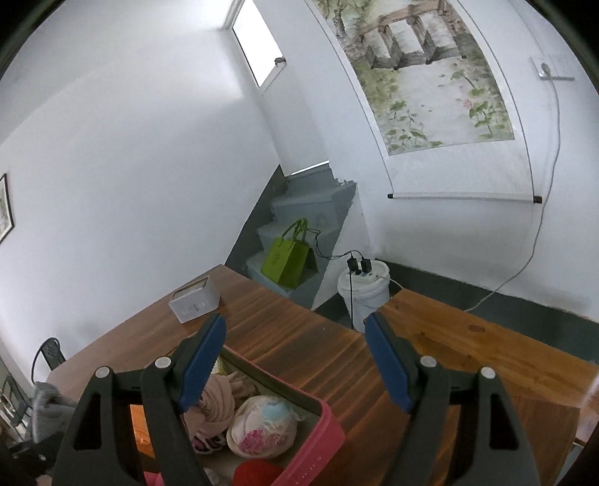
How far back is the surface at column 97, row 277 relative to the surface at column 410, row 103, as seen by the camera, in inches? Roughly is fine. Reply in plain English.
That's about 27 inches.
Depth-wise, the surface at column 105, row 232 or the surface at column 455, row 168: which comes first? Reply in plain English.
The surface at column 455, row 168 is closer.
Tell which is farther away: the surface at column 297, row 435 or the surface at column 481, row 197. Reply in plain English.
The farther one is the surface at column 481, row 197.
